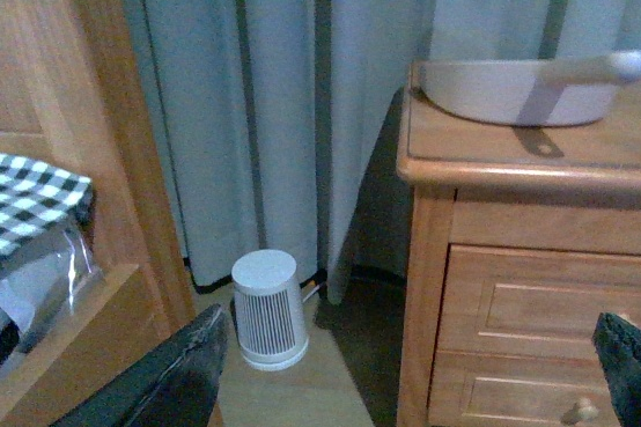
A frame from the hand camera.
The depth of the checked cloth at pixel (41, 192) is 38 cm.
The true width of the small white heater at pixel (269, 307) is 11 cm.
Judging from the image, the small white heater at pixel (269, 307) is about 21 cm long.
